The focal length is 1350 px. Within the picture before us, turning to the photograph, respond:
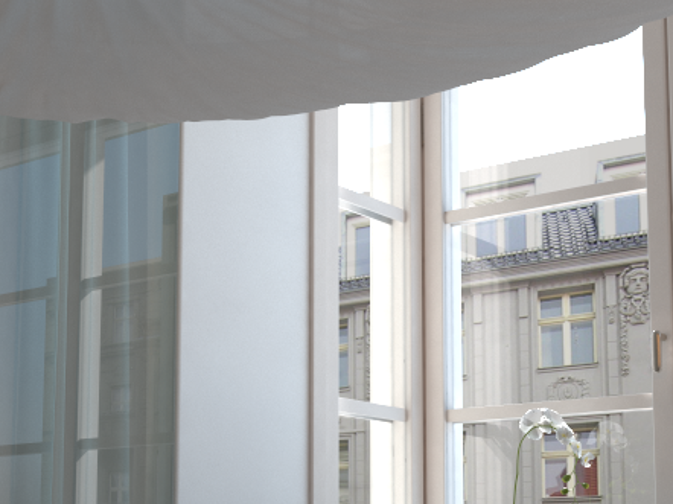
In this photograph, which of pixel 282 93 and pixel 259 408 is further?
pixel 259 408

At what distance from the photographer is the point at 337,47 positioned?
128 cm

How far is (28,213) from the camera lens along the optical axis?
99.4 inches

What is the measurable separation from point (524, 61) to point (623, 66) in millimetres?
29995

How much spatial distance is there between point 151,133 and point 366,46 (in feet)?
5.29

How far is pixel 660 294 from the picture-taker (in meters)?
3.21

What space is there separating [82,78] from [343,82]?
260 mm

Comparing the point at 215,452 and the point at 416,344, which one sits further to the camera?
the point at 416,344

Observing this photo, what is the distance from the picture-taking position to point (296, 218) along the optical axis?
10.5 feet

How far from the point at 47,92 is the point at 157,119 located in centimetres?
17

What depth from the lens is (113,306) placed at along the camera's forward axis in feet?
8.77

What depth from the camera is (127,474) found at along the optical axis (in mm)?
2632

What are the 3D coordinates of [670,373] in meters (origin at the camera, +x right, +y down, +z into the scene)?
(0.78, 0.29, 3.16)

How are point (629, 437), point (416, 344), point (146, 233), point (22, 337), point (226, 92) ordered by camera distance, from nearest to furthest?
1. point (226, 92)
2. point (22, 337)
3. point (146, 233)
4. point (416, 344)
5. point (629, 437)

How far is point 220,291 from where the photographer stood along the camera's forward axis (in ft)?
9.65

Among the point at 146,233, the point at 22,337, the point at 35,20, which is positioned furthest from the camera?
the point at 146,233

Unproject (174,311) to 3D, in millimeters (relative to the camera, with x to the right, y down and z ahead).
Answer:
(-340, 124, 2815)

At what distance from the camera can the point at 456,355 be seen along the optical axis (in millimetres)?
41124

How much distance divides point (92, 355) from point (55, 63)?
1.37 meters

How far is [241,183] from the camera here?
3057 mm

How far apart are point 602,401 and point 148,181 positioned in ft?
4.04

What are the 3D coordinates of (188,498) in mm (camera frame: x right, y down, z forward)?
(-309, 513, 2764)

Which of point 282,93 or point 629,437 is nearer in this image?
point 282,93
